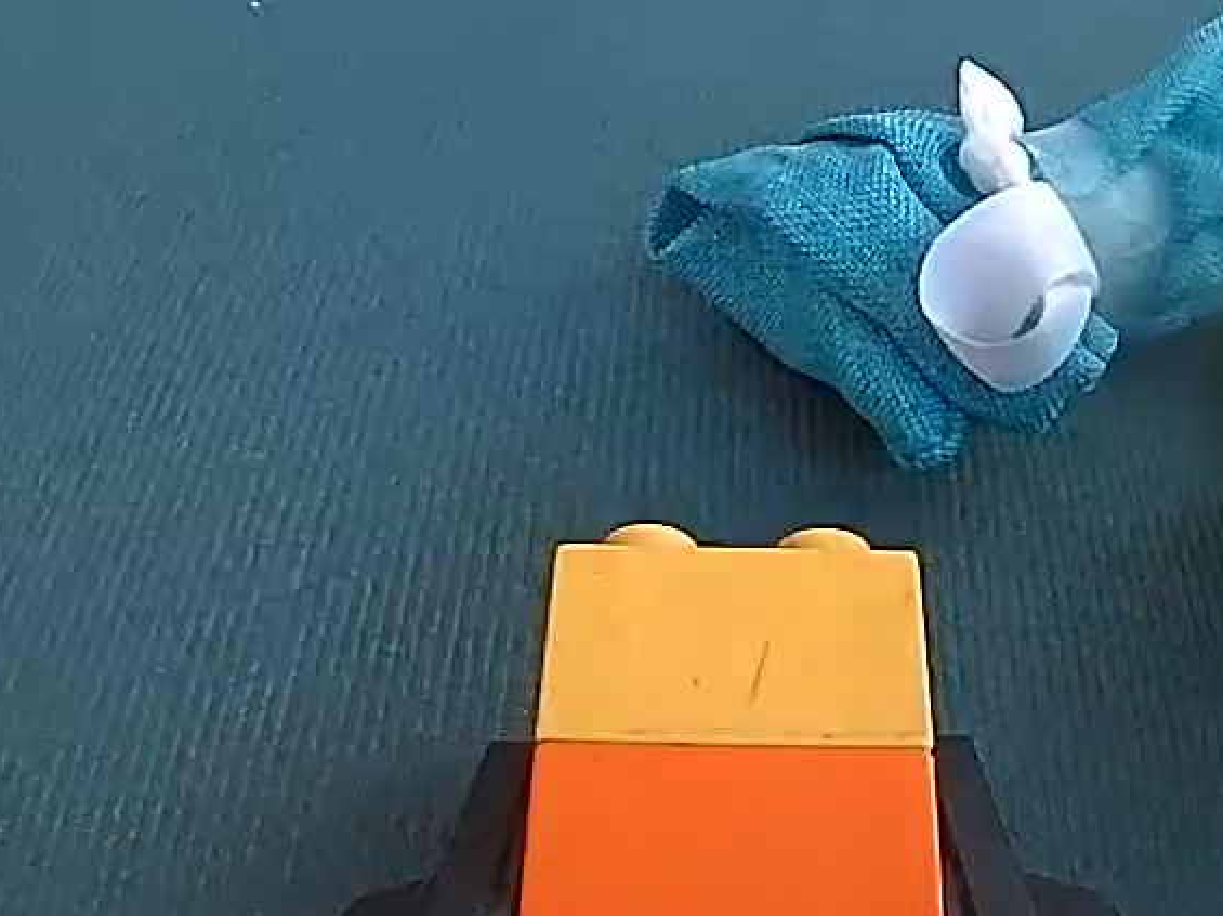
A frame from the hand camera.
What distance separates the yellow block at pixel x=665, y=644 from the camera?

10.7 cm

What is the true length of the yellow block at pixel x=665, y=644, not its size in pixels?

3.1 cm

